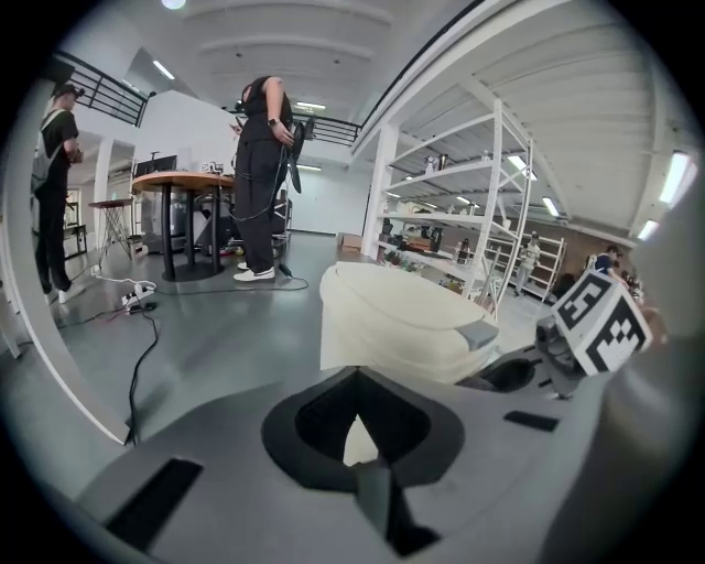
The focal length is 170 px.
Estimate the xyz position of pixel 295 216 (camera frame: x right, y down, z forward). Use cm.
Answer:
(-200.6, -229.9, 525.9)

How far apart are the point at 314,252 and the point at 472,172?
216.9 cm

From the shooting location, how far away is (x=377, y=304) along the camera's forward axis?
18.0 centimetres

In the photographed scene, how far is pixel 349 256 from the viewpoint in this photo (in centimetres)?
258.8

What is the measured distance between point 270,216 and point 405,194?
2183 mm

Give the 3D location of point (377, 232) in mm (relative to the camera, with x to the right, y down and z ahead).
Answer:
(379, -855, 2705)

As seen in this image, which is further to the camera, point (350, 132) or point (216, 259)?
point (350, 132)

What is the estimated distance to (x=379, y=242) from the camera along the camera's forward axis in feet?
8.331

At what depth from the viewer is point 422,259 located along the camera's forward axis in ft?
5.112

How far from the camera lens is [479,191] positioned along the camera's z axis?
4.650 feet

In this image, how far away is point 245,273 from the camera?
3.628ft

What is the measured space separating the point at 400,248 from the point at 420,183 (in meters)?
0.817

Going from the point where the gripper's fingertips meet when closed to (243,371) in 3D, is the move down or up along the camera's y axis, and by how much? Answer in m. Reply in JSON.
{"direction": "down", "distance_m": 0.249}

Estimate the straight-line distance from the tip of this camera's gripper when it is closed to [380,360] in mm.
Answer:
52

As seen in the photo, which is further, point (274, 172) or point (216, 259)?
point (216, 259)

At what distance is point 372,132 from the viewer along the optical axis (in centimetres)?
264.5

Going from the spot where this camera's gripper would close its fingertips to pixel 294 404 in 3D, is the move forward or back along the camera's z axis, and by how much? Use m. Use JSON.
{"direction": "back", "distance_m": 0.047}

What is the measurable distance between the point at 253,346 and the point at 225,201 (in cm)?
185.2

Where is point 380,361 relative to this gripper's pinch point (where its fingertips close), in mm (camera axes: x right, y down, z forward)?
(17, 23, 44)

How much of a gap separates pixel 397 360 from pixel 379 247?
2.906 meters

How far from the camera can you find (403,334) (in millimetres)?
148

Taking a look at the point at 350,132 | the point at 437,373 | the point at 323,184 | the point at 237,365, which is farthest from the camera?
the point at 323,184

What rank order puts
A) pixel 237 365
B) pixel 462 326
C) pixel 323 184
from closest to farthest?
pixel 462 326 < pixel 237 365 < pixel 323 184

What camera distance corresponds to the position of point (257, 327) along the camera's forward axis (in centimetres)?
69.9

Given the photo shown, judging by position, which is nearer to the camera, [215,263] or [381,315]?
[381,315]

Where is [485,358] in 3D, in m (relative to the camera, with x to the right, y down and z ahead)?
(0.144, 0.083, 0.147)

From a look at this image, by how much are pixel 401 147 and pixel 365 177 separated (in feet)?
8.811
